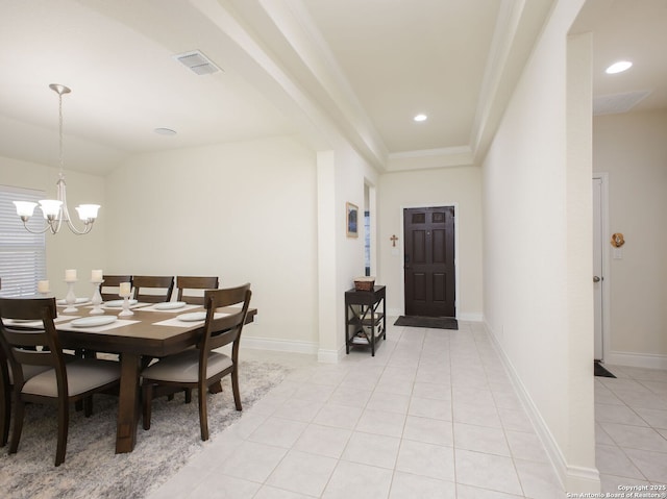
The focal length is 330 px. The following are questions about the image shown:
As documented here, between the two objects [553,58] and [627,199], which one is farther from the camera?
[627,199]

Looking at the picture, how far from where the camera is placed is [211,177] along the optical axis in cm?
429

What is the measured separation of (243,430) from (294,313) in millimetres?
1816

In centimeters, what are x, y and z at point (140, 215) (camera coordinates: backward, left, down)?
(-465, 275, -49)

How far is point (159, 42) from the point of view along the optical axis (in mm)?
1840

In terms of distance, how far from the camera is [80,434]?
2.15 meters

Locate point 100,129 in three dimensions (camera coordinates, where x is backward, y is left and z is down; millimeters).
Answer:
(-3766, 2683, -1380)

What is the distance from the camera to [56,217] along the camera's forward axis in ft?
9.48

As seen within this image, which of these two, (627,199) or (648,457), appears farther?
(627,199)

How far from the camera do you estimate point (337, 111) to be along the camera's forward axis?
10.1 feet

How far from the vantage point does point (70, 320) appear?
2357mm

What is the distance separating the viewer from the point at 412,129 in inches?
171

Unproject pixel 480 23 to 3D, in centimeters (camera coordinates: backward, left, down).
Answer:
(-227, -102, -157)

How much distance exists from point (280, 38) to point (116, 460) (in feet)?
8.84

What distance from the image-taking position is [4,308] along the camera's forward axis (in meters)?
1.85

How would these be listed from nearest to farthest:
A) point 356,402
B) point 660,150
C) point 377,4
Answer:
point 377,4 < point 356,402 < point 660,150

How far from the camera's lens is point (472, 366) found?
3.32 meters

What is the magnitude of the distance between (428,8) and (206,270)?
12.0 ft

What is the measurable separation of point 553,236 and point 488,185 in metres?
2.83

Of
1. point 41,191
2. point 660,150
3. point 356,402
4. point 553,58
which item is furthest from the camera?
point 41,191

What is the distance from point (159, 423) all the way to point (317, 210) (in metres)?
2.45

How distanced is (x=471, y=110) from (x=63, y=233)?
17.6 ft

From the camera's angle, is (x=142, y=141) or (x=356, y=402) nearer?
(x=356, y=402)
